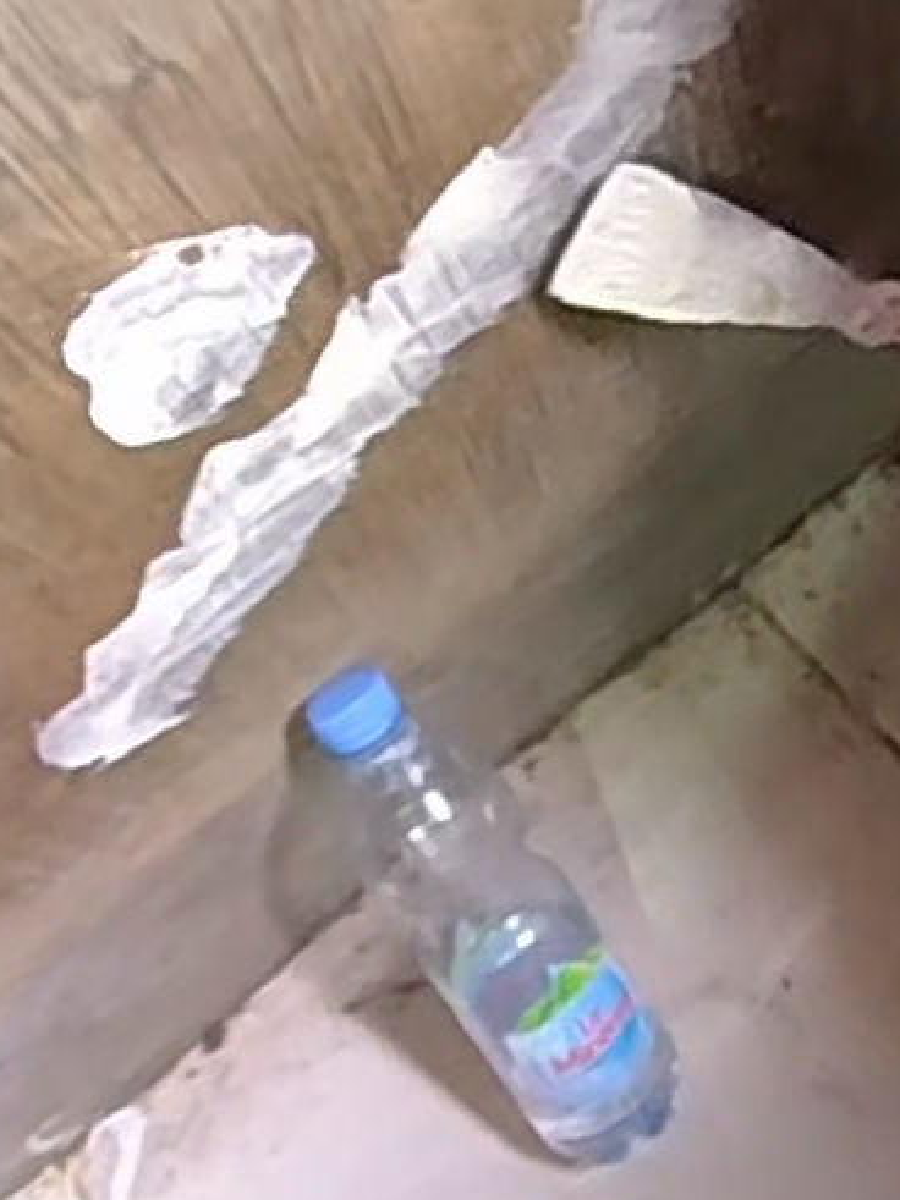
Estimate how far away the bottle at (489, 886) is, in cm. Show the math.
Endpoints: (331, 677), (641, 1145)
Actual size ≈ 22.6 cm
Apparent size = √((641 − 331)² + (1145 − 677)²) = 561 px
Focal length ≈ 1770 px
Depth = focal length × actual size ÷ apparent size = 1770 × 22.6 ÷ 561 = 71.3 cm
